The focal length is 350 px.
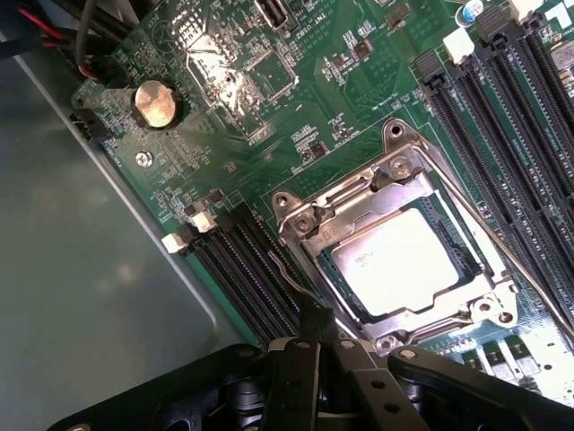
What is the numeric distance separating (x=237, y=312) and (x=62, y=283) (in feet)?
0.274

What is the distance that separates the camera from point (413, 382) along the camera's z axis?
96 mm

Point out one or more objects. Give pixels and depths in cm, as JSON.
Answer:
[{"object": "grey case wall", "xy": [82, 270], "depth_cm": 13.5}, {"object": "coin battery", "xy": [154, 102], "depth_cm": 15.2}, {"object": "cpu cover", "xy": [359, 202], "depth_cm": 14.4}]

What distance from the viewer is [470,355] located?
6.36 inches

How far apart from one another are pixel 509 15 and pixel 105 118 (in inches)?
6.53

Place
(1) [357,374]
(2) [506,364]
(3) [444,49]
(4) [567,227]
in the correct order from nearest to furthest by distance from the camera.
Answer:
(1) [357,374]
(3) [444,49]
(4) [567,227]
(2) [506,364]

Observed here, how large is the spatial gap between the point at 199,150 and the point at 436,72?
0.331 ft

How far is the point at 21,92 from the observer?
15.1cm

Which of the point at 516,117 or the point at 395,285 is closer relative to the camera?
the point at 516,117

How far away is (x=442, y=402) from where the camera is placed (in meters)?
0.089

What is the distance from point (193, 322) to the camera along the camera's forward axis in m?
0.170

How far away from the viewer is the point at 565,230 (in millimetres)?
132

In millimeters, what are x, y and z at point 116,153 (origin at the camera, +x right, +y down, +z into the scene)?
(-83, -32, 171)

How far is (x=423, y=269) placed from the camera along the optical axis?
14.6 cm

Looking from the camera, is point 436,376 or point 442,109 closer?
point 436,376

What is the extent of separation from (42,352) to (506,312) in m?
0.177

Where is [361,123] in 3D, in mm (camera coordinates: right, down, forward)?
(30, -38, 140)

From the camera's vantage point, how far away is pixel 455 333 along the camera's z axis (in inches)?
6.27
